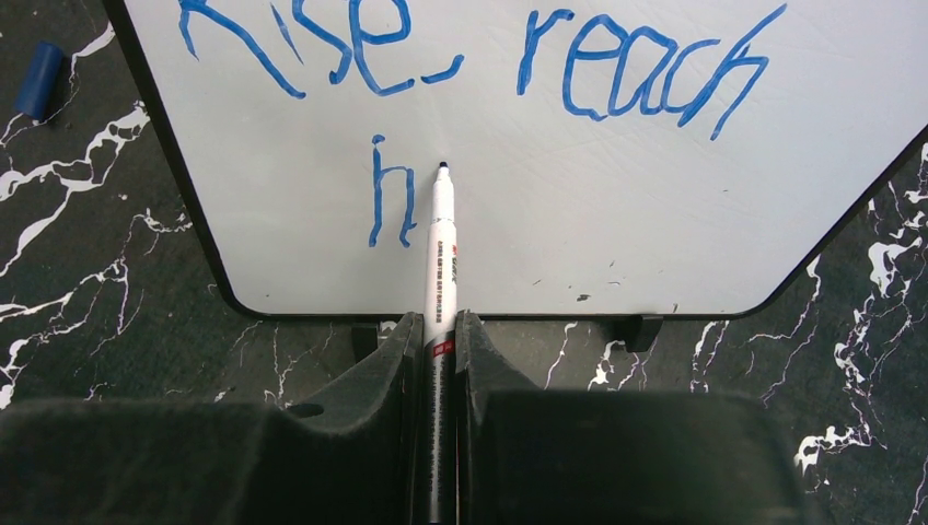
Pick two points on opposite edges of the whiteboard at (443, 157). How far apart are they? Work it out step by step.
Real span ≈ 28.4 cm
Opposite edges: (182, 157), (895, 157)
Span in the image = 895 - 182 = 713 px
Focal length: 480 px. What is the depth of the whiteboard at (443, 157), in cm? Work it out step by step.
Distance from the camera = focal length · real span / span in the image = 480 · 28.4 / 713 = 19.1 cm
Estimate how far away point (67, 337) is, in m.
0.246
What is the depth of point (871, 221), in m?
0.342
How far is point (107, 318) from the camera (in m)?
0.250
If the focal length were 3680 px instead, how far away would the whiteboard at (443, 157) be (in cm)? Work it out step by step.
Distance from the camera = focal length · real span / span in the image = 3680 · 28.4 / 713 = 146.6 cm
